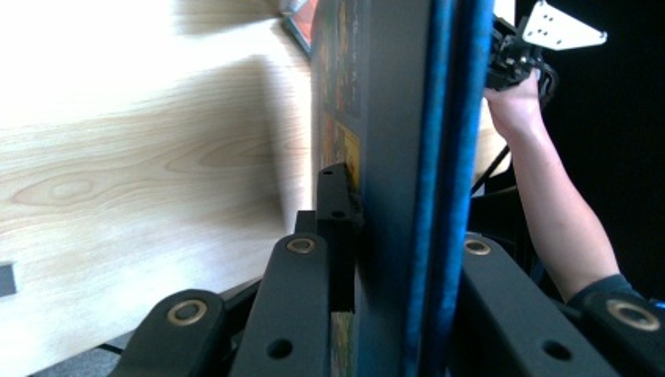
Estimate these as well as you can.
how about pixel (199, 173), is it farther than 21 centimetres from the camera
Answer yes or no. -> Yes.
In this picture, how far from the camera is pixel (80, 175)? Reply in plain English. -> Pixel (80, 175) sits about 24.6 centimetres away.
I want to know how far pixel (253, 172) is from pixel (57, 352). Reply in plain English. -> Around 20.4 centimetres.
